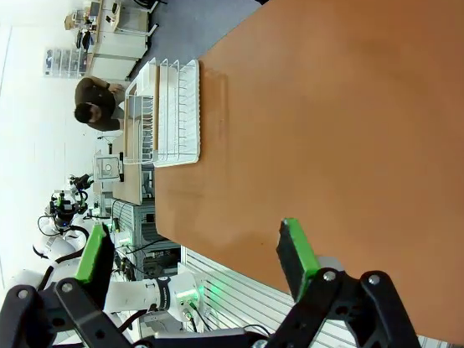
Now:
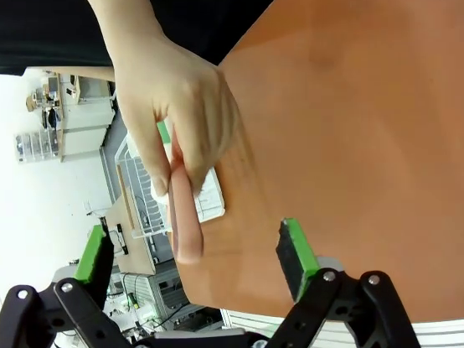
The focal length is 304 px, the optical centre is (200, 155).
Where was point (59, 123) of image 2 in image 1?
[91, 47]
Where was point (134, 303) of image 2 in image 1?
[116, 227]
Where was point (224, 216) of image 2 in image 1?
[196, 163]
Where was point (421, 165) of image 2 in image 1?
[340, 165]
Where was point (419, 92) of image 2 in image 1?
[355, 105]
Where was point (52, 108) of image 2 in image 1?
[88, 31]
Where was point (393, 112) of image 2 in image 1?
[331, 115]
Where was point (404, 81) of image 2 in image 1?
[347, 92]
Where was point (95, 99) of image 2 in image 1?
[132, 31]
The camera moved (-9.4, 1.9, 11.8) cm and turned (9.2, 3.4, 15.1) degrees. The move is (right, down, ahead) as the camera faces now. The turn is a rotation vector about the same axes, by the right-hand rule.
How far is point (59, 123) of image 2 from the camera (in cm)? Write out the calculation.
Same point in image 1: (91, 47)
Lens distortion: too large to triangulate
Depth by eye: about 414.7 cm
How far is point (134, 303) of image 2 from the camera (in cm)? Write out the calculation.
Same point in image 1: (116, 227)
Lens distortion: too large to triangulate
Depth by eye: about 230.5 cm
